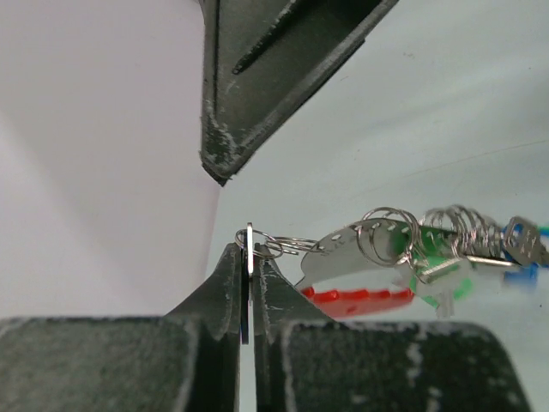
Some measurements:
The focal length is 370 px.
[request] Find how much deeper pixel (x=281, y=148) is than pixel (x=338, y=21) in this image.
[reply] 52.1cm
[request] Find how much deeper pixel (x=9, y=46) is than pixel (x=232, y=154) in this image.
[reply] 43.5cm
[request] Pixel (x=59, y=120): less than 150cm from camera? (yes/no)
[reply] yes
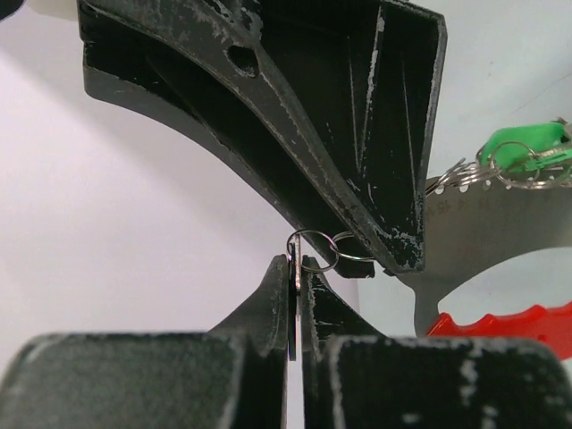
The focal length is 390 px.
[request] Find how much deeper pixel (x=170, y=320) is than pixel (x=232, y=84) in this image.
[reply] 51.1cm
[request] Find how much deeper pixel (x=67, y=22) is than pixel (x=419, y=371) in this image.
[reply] 59.9cm
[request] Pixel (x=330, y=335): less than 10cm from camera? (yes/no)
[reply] yes
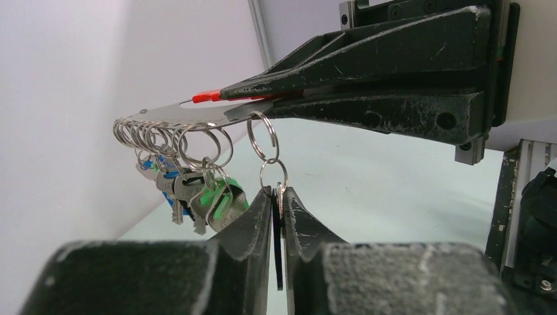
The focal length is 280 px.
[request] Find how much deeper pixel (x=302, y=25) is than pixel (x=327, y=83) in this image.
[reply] 70.5cm
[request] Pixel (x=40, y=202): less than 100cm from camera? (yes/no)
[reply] yes
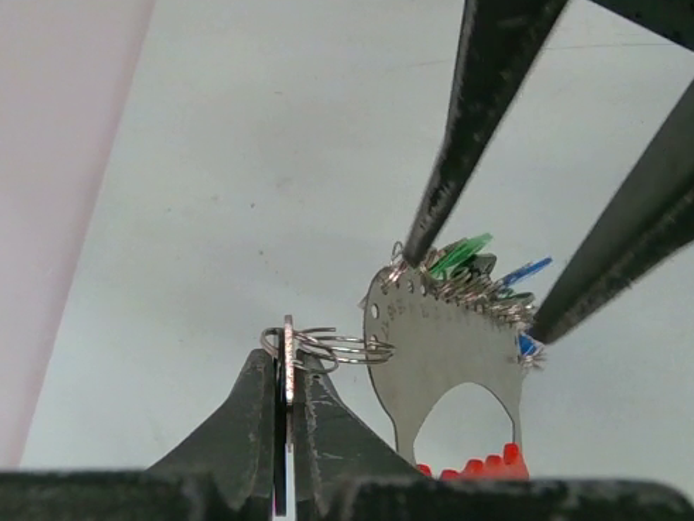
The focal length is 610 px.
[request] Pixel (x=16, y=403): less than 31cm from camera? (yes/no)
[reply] no
